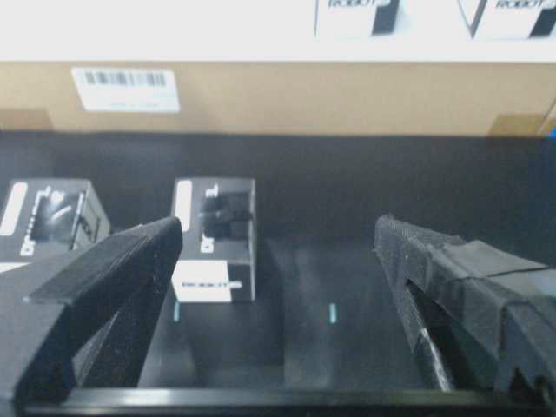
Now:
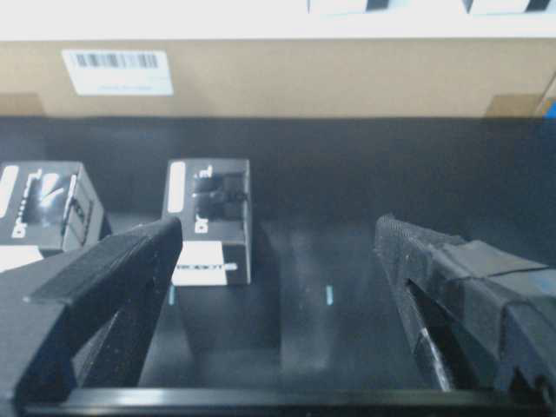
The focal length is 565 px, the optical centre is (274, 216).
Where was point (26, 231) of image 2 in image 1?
[34, 249]
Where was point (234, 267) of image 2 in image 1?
[239, 285]
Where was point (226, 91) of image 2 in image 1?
[232, 109]
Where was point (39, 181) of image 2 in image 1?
[47, 198]
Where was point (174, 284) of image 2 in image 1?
[178, 300]
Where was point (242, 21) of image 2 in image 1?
[250, 43]
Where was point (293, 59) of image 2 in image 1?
[299, 79]
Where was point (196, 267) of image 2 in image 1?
[202, 284]
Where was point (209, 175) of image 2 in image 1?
[215, 194]
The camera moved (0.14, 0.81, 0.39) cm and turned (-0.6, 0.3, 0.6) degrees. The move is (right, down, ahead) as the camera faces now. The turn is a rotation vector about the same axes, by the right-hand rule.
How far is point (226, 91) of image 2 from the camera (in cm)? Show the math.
In image 1: (232, 109)
Lens distortion: small
With the camera's turn undone = (232, 109) rotated by (0.6, -0.3, -0.6) degrees = (228, 103)
Parallax in y = 103 - 91 = 12 px
Pixels from centre = 103 - 216 = -113 px
Depth = (focal length * move down - pixels from centre * move ahead) / parallax = (565 * 0.81 - (-113) * 0.39) / 12 = (457.65 - (-44.07)) / 12 = 501.72 / 12 = 41.8 cm
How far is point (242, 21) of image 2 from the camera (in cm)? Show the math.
In image 1: (250, 43)
Lens distortion: small
With the camera's turn undone = (250, 43) rotated by (0.6, -0.3, -0.6) degrees = (245, 37)
Parallax in y = 37 - 21 = 16 px
Pixels from centre = 37 - 216 = -179 px
Depth = (focal length * move down - pixels from centre * move ahead) / parallax = (565 * 0.81 - (-179) * 0.39) / 16 = (457.65 - (-69.81)) / 16 = 527.46 / 16 = 33.0 cm
